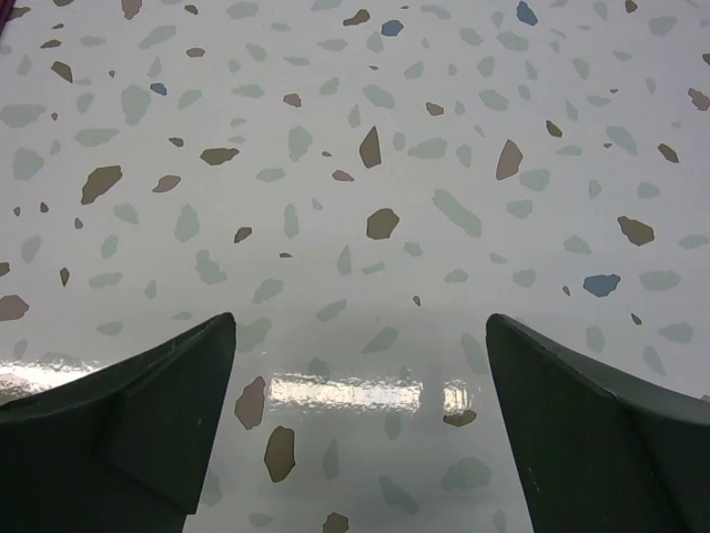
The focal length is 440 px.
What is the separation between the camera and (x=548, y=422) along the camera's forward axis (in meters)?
0.10

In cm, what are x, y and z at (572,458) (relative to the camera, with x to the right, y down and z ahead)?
(4.4, 3.9, 9.0)

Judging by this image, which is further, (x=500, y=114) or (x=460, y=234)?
(x=500, y=114)

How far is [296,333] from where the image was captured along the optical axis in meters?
0.19

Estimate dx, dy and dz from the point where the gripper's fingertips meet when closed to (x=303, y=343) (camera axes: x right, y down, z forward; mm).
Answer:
(-25, 13, 40)

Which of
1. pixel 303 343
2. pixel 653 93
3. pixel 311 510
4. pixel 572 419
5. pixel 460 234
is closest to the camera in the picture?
pixel 572 419

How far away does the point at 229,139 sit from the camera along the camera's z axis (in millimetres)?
226

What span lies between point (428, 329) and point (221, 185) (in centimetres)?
12.2

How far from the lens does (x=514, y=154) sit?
23.3cm

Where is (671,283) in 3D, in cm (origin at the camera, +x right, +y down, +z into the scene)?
(15.1, 0.5, 21.1)

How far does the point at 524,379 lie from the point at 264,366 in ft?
0.36

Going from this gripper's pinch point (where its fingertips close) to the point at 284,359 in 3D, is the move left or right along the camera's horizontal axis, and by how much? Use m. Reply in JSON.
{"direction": "left", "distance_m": 0.032}

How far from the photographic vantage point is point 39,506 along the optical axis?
0.208 feet

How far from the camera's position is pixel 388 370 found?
18.7cm

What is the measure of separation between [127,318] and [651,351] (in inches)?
9.28

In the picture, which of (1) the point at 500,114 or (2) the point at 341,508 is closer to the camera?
(2) the point at 341,508

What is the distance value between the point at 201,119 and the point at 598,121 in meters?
0.22

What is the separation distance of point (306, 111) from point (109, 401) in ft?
0.63

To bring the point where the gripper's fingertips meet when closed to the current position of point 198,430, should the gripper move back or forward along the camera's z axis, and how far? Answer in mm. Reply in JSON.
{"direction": "back", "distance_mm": 32}

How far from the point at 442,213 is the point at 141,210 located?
0.15m

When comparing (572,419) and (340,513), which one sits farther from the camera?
(340,513)

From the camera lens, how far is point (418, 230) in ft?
0.70

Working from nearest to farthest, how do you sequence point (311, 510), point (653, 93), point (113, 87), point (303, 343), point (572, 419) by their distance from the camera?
point (572, 419) → point (311, 510) → point (303, 343) → point (113, 87) → point (653, 93)

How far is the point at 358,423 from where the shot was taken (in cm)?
17.9

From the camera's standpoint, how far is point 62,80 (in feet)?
0.77

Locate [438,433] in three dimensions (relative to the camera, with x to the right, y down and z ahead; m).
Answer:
(0.031, 0.066, 0.179)

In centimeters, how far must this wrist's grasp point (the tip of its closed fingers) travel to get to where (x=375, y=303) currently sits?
4.9
